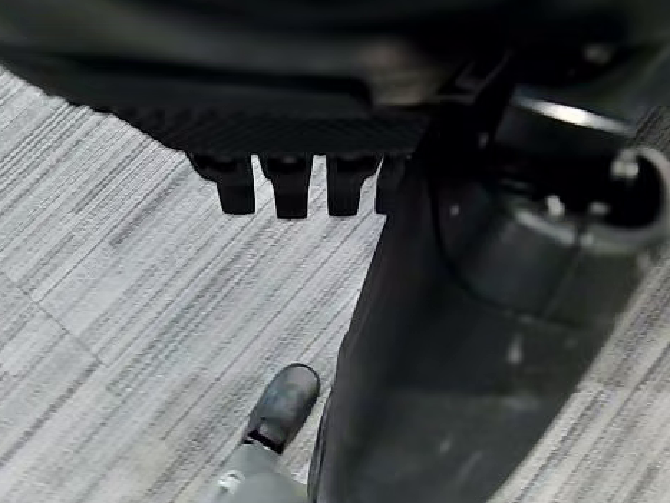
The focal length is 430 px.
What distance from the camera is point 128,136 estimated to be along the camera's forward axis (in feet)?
2.057

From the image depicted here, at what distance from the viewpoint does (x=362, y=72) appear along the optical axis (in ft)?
0.178

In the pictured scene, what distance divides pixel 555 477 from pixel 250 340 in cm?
45.1

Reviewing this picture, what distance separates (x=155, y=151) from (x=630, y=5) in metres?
0.657

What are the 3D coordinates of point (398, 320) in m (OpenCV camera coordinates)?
(0.010, 0.010, 0.064)

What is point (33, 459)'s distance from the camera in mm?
530

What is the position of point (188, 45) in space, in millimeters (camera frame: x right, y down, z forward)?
(-17, -23, 51)

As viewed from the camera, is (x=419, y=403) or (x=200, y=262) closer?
(x=419, y=403)

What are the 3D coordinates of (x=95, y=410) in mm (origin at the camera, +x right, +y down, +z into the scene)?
(-312, 208, 547)

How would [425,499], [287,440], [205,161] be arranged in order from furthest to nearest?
[287,440]
[205,161]
[425,499]

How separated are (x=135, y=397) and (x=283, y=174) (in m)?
0.485

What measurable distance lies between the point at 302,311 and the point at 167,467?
267 mm

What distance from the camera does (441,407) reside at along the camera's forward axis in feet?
0.211

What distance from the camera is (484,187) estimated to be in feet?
0.176

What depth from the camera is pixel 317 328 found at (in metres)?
0.589

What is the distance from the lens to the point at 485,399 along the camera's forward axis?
0.061 m

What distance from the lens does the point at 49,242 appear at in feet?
1.930

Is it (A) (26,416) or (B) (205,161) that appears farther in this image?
(A) (26,416)

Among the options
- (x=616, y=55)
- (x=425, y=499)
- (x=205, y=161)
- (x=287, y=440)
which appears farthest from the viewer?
(x=287, y=440)

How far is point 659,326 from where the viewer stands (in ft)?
2.062

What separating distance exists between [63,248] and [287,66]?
0.647 m

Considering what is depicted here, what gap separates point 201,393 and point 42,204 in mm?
343
